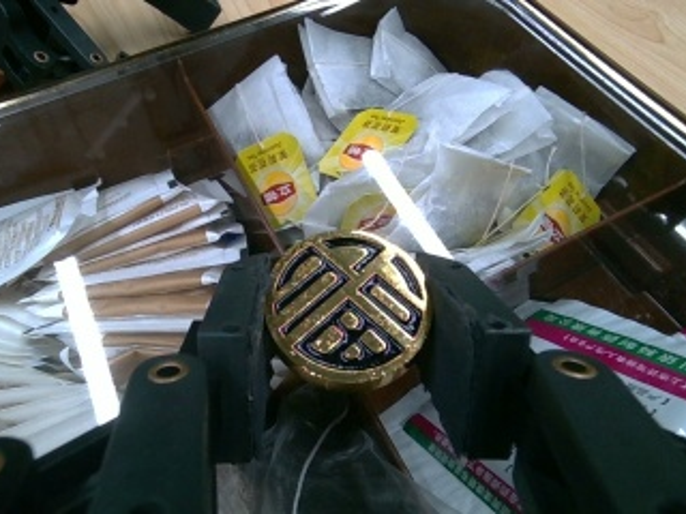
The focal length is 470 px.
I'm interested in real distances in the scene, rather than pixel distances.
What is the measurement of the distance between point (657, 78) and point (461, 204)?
178 mm

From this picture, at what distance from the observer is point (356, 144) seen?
0.543ft

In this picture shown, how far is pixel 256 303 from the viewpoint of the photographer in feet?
0.266

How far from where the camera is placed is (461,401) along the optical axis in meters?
0.078

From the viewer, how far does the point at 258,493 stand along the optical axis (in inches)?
3.99

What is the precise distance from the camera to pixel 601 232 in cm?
15.0

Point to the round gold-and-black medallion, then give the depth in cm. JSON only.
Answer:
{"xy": [348, 309], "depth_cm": 8.7}

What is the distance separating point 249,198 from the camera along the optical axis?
153mm

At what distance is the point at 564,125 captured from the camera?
168 millimetres

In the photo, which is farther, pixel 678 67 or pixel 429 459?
pixel 678 67

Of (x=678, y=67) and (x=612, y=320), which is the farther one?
(x=678, y=67)

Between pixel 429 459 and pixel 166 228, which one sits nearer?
pixel 429 459

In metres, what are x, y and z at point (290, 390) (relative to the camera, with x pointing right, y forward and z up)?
(-0.013, 0.112, -0.032)

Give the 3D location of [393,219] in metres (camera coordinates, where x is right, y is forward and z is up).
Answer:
(0.015, 0.148, 0.012)

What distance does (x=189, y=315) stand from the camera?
12.5 cm

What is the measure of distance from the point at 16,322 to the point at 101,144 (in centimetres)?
8.2

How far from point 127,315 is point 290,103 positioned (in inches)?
3.76

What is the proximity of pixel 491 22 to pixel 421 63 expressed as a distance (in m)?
0.031
